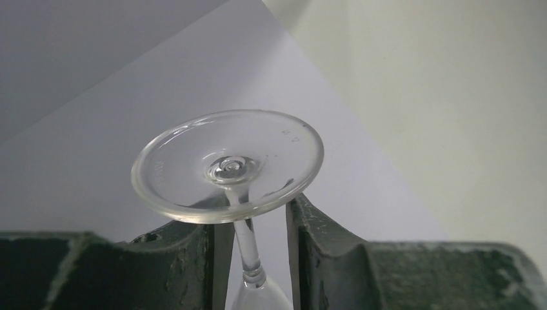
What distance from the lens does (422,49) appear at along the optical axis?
2.529 feet

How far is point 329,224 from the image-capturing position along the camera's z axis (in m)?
0.093

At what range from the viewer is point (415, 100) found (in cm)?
73.1

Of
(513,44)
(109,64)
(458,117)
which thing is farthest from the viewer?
(513,44)

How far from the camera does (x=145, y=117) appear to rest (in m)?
0.639

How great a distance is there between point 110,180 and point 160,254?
638 millimetres

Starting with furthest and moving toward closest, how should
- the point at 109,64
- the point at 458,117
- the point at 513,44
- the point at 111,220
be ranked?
1. the point at 513,44
2. the point at 458,117
3. the point at 109,64
4. the point at 111,220

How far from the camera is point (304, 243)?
76mm

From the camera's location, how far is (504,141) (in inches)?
28.15

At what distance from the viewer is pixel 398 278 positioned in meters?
0.031

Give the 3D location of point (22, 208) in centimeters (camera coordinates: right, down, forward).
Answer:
(-53.4, 11.1, 58.7)

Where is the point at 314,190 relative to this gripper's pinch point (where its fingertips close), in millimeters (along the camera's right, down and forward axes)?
(100, 59, 478)

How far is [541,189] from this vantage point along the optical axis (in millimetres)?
689

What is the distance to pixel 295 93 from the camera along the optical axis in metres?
0.670

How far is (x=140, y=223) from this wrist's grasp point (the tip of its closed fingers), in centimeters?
52.7

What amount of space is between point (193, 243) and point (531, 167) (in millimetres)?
926

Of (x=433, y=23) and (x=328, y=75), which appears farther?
(x=433, y=23)

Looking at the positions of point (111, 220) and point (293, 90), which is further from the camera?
point (293, 90)

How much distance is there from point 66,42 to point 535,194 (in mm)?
1112

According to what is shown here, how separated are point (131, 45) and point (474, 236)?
3.019 feet

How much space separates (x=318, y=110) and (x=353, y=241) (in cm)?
60.8

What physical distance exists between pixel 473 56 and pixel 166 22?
0.825 metres

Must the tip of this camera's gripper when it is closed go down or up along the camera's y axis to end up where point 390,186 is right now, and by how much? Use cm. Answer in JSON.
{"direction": "down", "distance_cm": 5.2}

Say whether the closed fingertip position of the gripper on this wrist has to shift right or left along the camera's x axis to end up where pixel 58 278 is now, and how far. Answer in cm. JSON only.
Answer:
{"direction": "left", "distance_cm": 1.8}

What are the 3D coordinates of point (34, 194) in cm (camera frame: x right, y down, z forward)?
(-51.4, 8.2, 59.4)

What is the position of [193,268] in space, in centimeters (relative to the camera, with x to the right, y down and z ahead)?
(-1.9, 2.7, 6.6)

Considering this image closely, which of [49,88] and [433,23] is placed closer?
[49,88]
